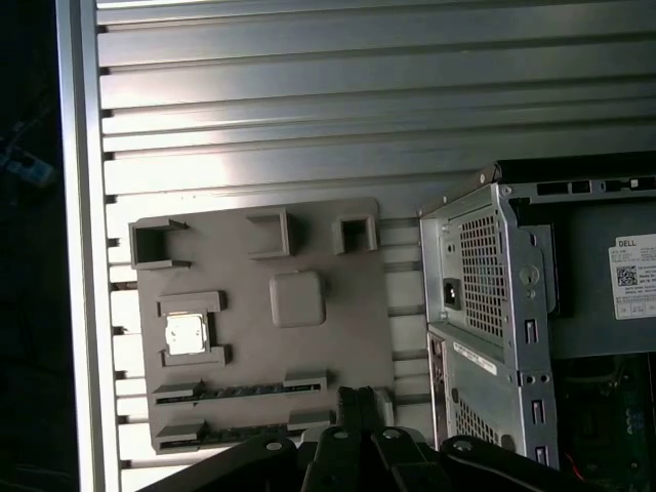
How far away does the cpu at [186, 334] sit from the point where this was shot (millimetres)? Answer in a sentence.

From where the picture was taken, the cpu at [186, 334] is about 346 millimeters away.

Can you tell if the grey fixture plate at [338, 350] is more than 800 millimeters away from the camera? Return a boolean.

False

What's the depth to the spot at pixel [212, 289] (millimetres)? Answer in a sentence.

The spot at pixel [212, 289] is at a depth of 358 millimeters.

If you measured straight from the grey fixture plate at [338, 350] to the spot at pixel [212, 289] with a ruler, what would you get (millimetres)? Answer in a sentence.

A straight line from the grey fixture plate at [338, 350] to the spot at pixel [212, 289] would be 123 millimeters long.

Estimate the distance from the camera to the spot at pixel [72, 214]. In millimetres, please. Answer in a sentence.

Along the camera's viewing axis, the spot at pixel [72, 214] is 366 millimeters out.

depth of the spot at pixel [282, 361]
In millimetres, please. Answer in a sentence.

From the viewpoint of this photo, the spot at pixel [282, 361] is 357 millimeters away.

